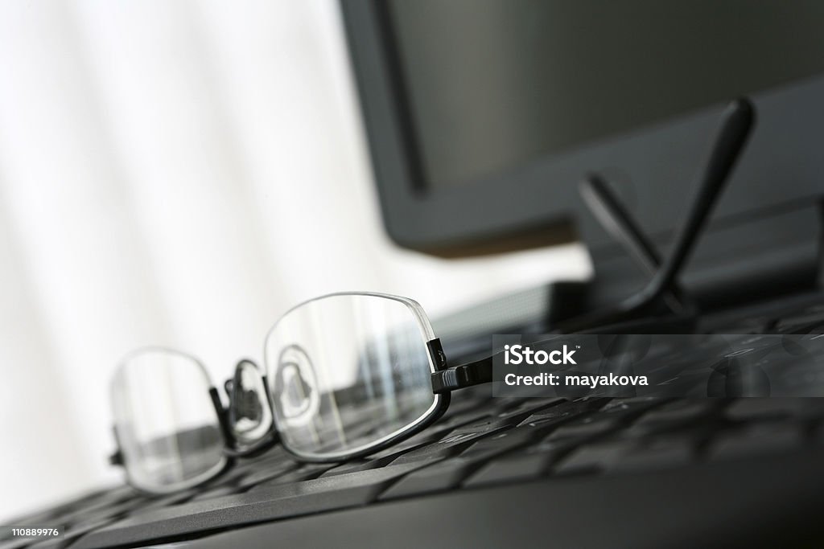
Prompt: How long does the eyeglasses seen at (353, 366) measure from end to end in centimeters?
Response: I'd say 16.4 centimeters.

